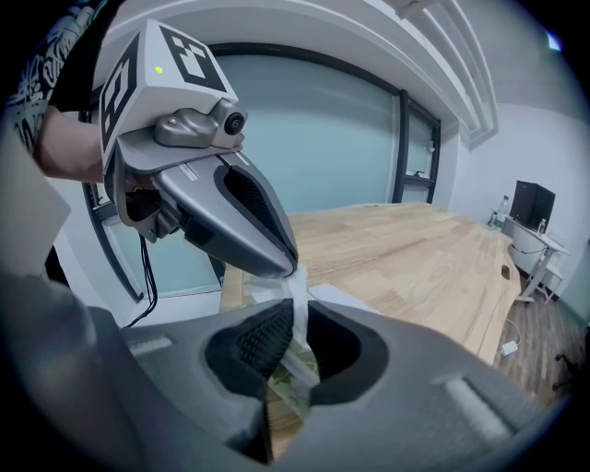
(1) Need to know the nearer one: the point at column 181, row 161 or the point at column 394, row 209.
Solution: The point at column 181, row 161.
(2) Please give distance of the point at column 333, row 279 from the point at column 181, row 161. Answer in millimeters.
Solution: 262 millimeters.
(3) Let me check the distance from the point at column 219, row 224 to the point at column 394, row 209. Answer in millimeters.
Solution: 847 millimeters.
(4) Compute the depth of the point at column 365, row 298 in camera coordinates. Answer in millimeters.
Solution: 200 millimeters.
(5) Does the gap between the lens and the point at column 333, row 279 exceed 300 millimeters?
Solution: No.
